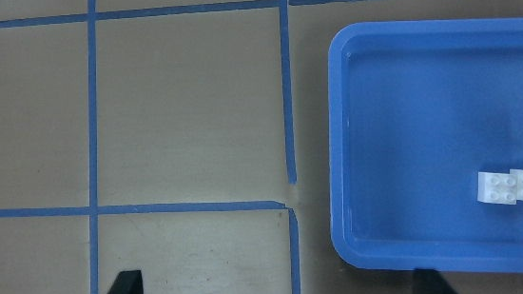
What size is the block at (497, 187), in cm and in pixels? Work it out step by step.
True size ≈ 3.7 cm
Edge pixels: (479, 187), (516, 189)
Size in the image = √((516 − 479)² + (189 − 187)²) = 37 px
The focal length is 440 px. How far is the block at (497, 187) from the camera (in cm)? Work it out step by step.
Distance = focal length × true size / size in the image = 440 × 3.7 / 37 = 44.0 cm
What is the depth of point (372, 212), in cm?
49.8
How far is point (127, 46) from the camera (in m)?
0.550
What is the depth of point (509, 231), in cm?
48.0
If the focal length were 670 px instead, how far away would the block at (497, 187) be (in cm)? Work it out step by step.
Distance = focal length × true size / size in the image = 670 × 3.7 / 37 = 67.0 cm
